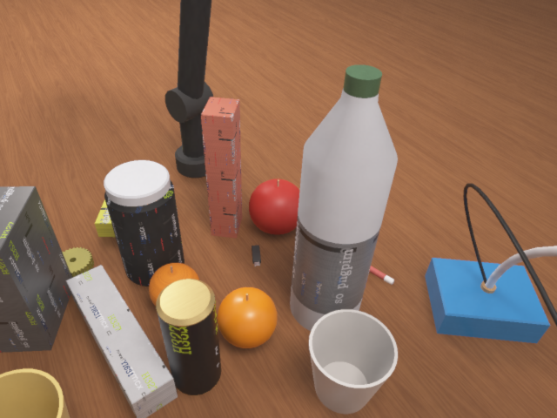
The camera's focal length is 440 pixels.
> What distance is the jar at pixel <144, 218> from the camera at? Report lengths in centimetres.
49.5 cm
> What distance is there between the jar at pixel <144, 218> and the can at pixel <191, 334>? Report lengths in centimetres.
16.1 cm
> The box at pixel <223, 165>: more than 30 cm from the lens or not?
yep
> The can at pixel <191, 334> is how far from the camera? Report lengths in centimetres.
39.4 cm
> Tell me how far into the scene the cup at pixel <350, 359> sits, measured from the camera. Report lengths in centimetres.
49.7 cm
